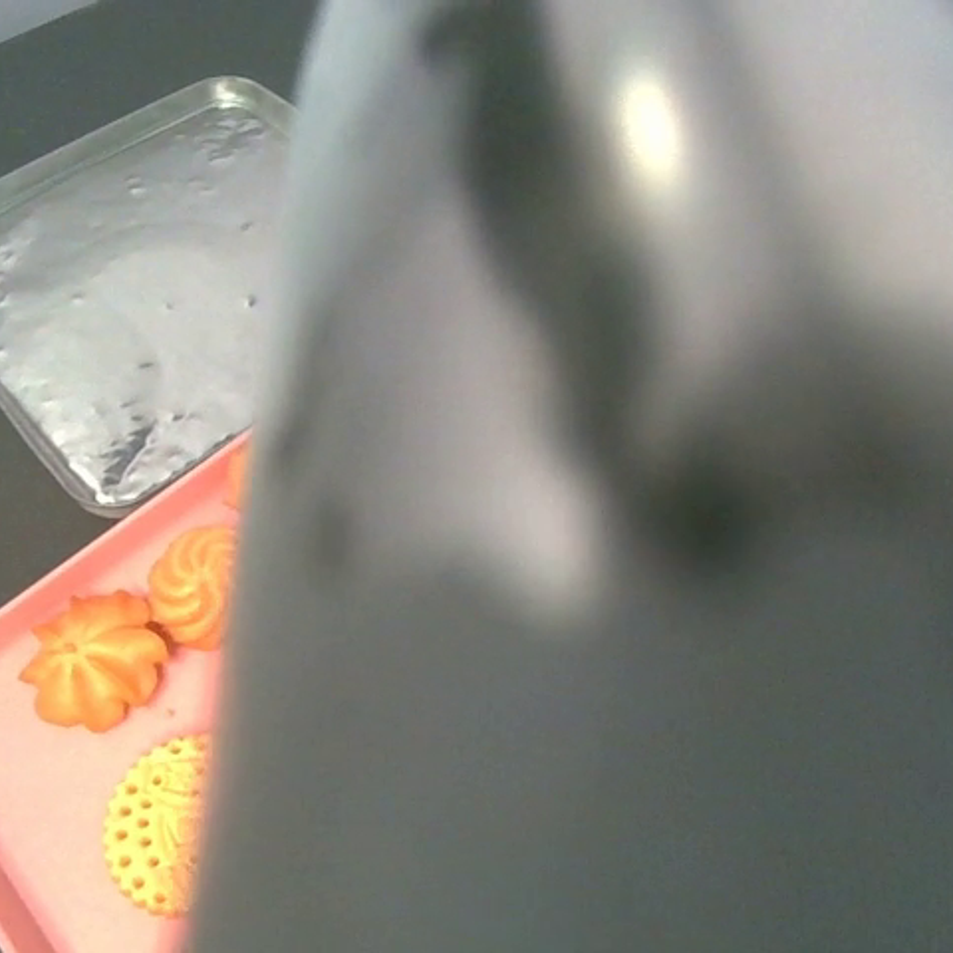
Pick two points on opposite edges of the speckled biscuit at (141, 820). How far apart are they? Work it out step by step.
Actual size: about 2.6 cm
Edges: (105, 817), (200, 827)
Size in the image = sqrt((200 - 105)^2 + (827 - 817)^2) = 96 px
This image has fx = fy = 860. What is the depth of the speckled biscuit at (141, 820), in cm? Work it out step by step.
Distance from the camera = focal length * actual size / size in the image = 860 * 2.6 / 96 = 23.3 cm
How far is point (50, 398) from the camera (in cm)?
32.3
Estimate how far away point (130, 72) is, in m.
0.441
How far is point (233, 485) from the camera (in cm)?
28.7
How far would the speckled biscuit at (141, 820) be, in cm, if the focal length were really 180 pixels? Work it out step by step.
Distance from the camera = focal length * actual size / size in the image = 180 * 2.6 / 96 = 4.9 cm
